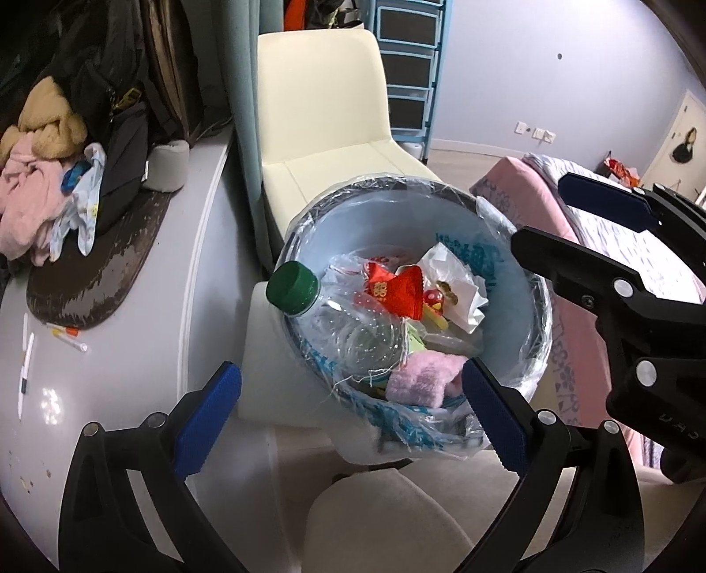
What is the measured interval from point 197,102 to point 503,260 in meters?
0.624

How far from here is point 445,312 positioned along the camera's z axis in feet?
0.859

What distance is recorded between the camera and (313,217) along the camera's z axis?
0.235 metres

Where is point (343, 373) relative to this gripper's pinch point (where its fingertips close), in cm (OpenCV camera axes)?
(-0.4, 2.3, 4.6)

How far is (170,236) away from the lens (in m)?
0.354

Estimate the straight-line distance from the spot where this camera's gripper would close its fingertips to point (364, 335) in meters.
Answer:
0.069

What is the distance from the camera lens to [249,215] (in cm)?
79.6

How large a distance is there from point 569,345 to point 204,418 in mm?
855

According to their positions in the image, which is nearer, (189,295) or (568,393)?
(189,295)

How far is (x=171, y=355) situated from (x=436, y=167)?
5.368 feet

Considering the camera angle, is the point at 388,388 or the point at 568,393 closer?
the point at 388,388

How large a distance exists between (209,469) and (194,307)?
0.227 m

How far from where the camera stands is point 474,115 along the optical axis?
1.379m

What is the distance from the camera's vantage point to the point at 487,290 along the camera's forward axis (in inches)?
11.56

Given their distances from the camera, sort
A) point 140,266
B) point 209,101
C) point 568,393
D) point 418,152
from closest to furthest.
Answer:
point 140,266
point 209,101
point 568,393
point 418,152

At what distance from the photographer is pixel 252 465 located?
0.485 metres

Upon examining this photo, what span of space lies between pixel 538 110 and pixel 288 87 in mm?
1849

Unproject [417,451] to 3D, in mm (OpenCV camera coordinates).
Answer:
(42, 105, 146)

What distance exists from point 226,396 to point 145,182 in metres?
0.442

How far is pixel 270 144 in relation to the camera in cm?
61.0

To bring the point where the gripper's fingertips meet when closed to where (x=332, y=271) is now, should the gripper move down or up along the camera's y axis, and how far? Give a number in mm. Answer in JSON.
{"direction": "up", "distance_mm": 52}

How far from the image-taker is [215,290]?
469 millimetres

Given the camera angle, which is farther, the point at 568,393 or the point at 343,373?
the point at 568,393

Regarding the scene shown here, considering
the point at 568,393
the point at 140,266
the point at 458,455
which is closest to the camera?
the point at 458,455

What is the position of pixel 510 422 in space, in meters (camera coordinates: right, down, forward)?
(0.050, 0.042, 0.066)

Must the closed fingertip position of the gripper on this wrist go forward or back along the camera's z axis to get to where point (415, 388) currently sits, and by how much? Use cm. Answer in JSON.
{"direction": "forward", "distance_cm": 6.5}

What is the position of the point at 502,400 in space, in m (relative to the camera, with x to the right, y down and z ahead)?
(0.051, 0.038, 0.075)
